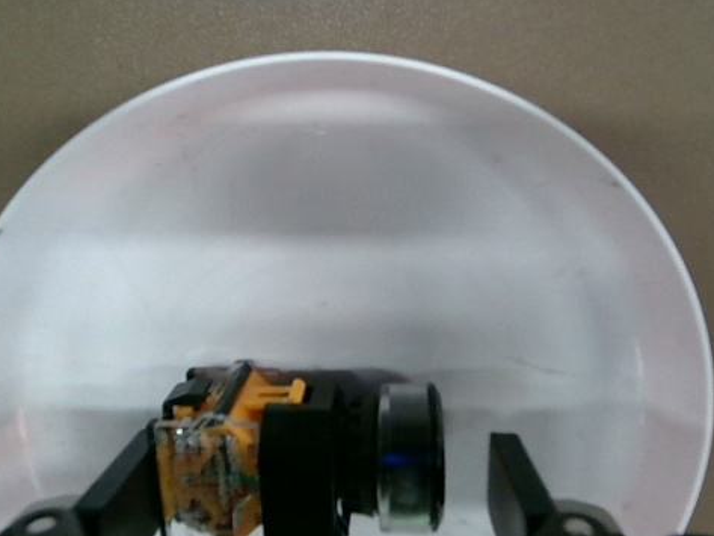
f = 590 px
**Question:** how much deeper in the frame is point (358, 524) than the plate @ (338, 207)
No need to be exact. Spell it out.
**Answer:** twenty-seven millimetres

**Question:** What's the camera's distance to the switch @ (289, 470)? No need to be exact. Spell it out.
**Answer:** one hundred thirty-one millimetres

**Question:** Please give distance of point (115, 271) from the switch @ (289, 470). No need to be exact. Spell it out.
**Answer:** sixty-six millimetres

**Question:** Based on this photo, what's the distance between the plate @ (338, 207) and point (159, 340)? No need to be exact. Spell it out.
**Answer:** fifty-nine millimetres

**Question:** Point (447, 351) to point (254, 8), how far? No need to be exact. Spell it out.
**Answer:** ninety-eight millimetres

